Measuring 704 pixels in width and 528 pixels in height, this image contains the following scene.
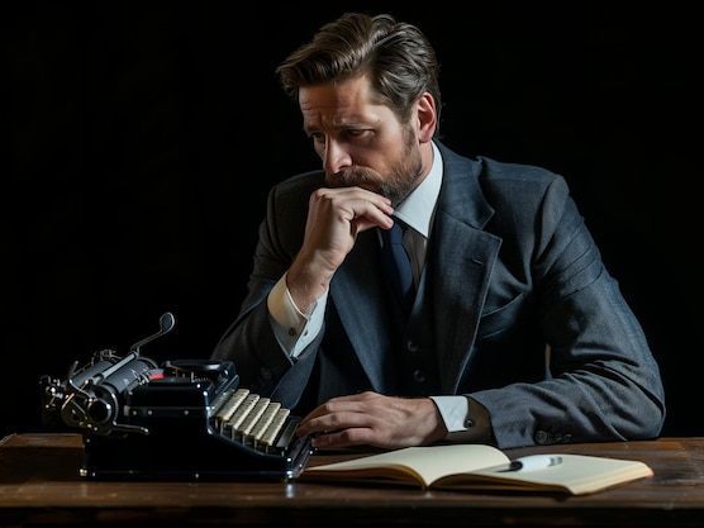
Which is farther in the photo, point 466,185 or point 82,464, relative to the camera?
point 466,185

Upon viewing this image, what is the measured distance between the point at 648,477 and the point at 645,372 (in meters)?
0.64

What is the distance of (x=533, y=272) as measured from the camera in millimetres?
3475

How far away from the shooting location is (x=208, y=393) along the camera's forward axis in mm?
2658

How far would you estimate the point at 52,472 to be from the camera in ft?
8.96

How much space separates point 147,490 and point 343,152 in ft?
4.00

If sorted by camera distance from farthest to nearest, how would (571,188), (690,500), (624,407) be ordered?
1. (571,188)
2. (624,407)
3. (690,500)

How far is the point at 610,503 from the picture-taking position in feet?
7.79

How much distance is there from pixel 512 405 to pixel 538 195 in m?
0.79

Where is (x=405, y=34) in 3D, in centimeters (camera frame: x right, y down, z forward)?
(16, -66, 363)

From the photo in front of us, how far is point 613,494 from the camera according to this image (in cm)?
243

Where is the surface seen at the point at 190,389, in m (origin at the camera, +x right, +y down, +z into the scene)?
(-0.34, 0.26, 2.65)

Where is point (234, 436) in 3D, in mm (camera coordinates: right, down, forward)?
(-252, 371, 2705)

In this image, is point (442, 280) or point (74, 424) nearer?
point (74, 424)

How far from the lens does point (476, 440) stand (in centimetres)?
296

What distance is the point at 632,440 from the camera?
3064 mm

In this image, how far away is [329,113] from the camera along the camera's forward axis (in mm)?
3385

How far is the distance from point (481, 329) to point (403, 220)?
0.38m

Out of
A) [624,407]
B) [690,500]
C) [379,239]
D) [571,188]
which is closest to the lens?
[690,500]

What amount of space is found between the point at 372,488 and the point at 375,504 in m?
0.13

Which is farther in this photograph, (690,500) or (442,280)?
(442,280)

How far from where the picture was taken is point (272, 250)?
3.71 meters

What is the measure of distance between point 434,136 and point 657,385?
3.72ft
